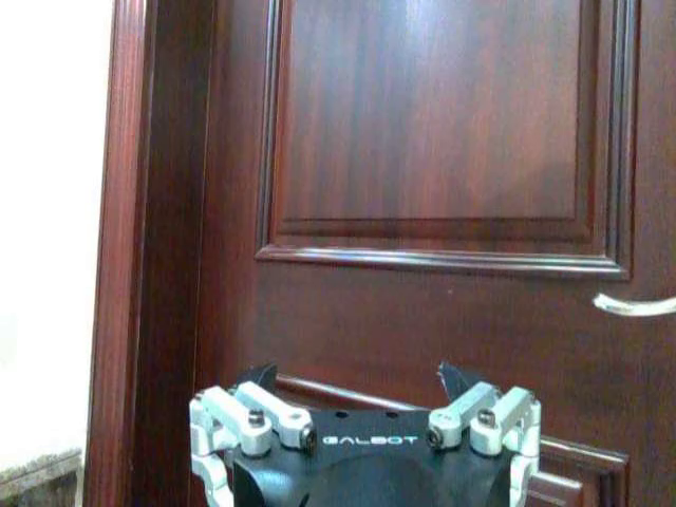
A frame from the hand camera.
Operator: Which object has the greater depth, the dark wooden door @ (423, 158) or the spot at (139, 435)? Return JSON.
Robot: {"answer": "spot at (139, 435)"}
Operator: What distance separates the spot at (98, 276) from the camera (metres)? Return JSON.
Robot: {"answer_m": 0.489}
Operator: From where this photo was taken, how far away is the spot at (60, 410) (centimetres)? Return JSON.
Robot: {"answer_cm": 51.7}
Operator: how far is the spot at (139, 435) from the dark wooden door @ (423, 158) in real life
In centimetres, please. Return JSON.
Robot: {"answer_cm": 47.8}
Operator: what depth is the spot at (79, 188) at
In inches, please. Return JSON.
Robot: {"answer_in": 22.5}
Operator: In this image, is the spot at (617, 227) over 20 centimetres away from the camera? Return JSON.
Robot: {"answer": true}
